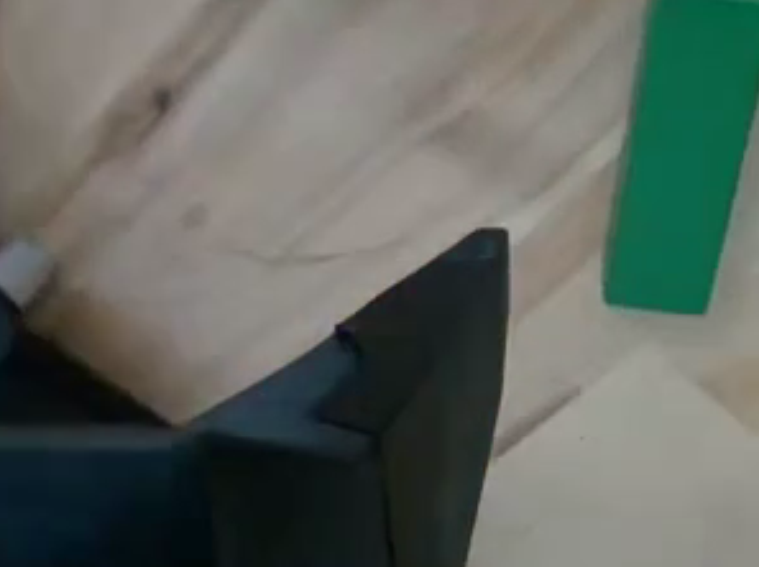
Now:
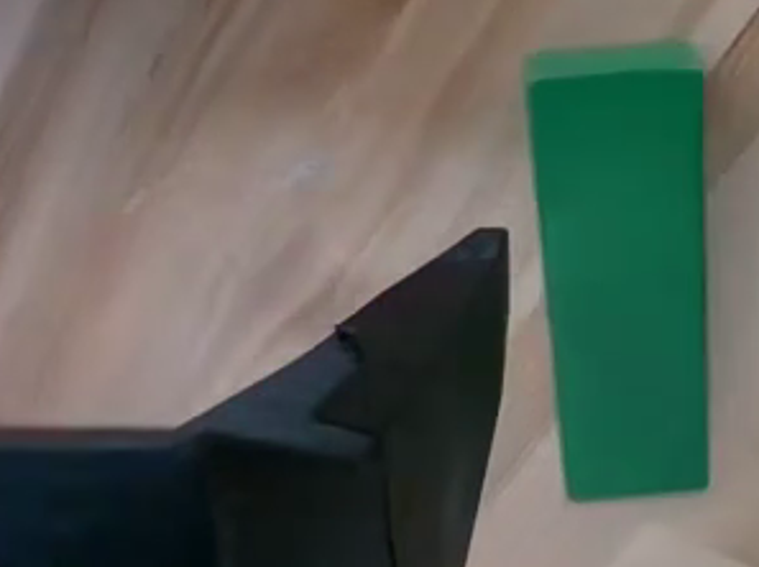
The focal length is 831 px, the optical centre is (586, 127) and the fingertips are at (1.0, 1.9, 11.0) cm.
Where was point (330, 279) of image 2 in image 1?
[465, 111]
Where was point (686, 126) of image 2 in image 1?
[757, 46]
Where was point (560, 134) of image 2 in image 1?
[670, 32]
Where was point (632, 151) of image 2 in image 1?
[724, 52]
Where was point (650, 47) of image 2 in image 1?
out of view
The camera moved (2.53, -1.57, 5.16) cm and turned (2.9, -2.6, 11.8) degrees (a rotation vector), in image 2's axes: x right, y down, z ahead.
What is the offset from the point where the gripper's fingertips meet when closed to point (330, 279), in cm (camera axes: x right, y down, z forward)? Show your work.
Match in image 1: (465, 111)
Lens distortion: small
Without the rotation = (465, 111) rotated by (-2.9, 2.6, -11.8) degrees = (507, 174)
Parallax in x = 507 - 330 = 177 px
Pixels from centre = 507 - 586 = -79 px
Depth = (focal length * move right - pixels from centre * move ahead) / parallax = (831 * 2.53 - (-79) * 5.16) / 177 = (2102.43 - (-407.64)) / 177 = 2510.07 / 177 = 14.2 cm
Right of the camera = (x - centre x) * depth / focal length = (330 - 586) * 14.2 / 831 = -4.4 cm
Down from the camera = (y - centre y) * depth / focal length = (279 - 127) * 14.2 / 831 = 2.6 cm
From the fingertips = (right, down, depth) - fingertips = (-4.4, 2.6, 14.2) - (1.0, 1.9, 11.0) = (-5.4, 0.7, 3.2) cm
Is that point where the fingertips would close? no
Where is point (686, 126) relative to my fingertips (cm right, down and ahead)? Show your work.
Match in image 1: (757, 46)
Lens distortion: small
Without the rotation = (757, 46) rotated by (-2.9, 2.6, -11.8) degrees = (779, 50)
Parallax in x = 779 - 686 = 93 px
Pixels from centre = 779 - 586 = 193 px
Depth = (focal length * move right - pixels from centre * move ahead) / parallax = (831 * 2.53 - 193 * 5.16) / 93 = (2102.43 - 995.88) / 93 = 1106.55 / 93 = 11.9 cm
Right of the camera = (x - centre x) * depth / focal length = (686 - 586) * 11.9 / 831 = 1.4 cm
Down from the camera = (y - centre y) * depth / focal length = (126 - 127) * 11.9 / 831 = 0.0 cm
From the fingertips = (right, down, depth) - fingertips = (1.4, 0.0, 11.9) - (1.0, 1.9, 11.0) = (0.4, -1.9, 0.9) cm
Is that point where the fingertips would close? maybe
